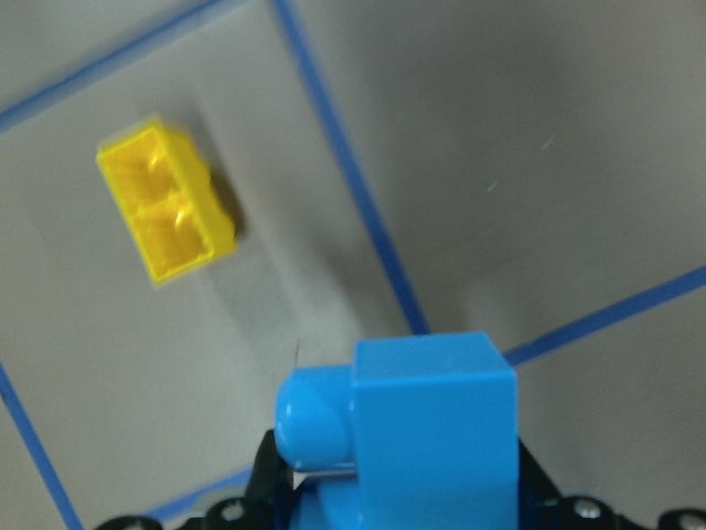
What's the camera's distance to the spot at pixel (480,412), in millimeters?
Around 116 mm

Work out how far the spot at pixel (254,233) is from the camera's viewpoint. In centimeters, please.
Around 28.7 cm

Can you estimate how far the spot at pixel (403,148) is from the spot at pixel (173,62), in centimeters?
Around 13.4 cm

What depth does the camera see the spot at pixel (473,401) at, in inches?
Around 4.5 in

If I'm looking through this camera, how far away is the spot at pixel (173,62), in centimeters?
Around 27.9 cm

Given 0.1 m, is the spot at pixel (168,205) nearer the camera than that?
No

